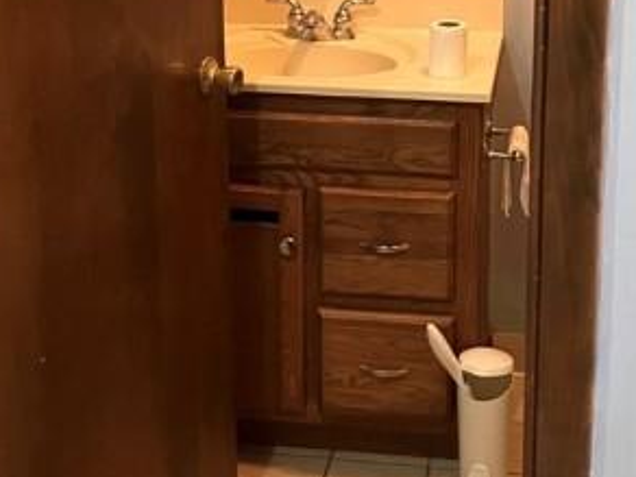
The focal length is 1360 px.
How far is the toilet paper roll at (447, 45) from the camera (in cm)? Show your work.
Edges: (449, 20), (446, 78)
Physical size ≈ 11.4 cm
Apparent size = √((449 − 446)² + (78 − 20)²) = 58 px
Distance from the camera = focal length × physical size ÷ apparent size = 1360 × 11.4 ÷ 58 = 267.3 cm
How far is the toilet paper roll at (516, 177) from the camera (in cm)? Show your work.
Edges: (522, 124), (522, 216)
Physical size ≈ 18.9 cm
Apparent size = 216 − 124 = 92 px
Distance from the camera = focal length × physical size ÷ apparent size = 1360 × 18.9 ÷ 92 = 279.4 cm
